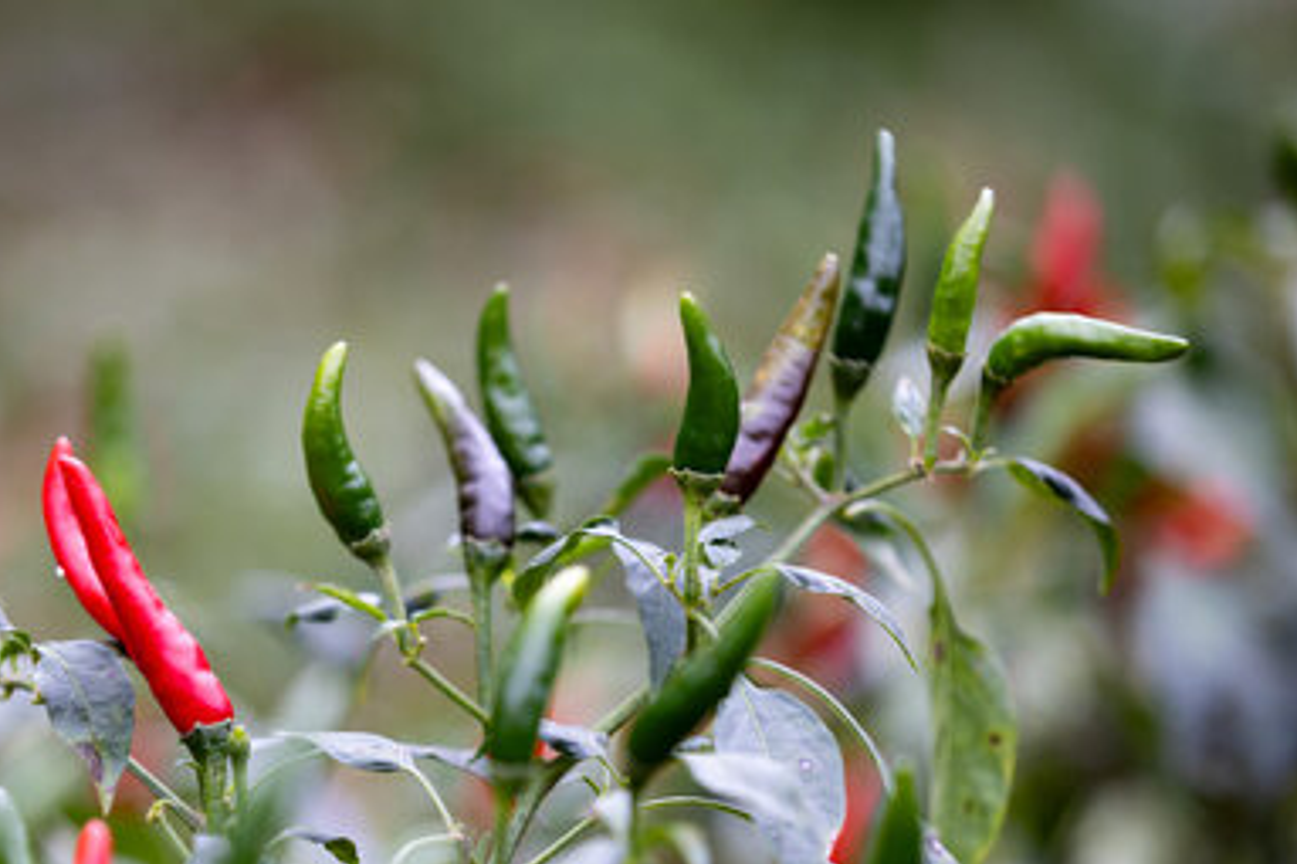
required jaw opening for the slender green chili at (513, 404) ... 7 millimetres
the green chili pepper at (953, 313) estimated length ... 37 millimetres
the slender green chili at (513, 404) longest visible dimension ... 33 millimetres
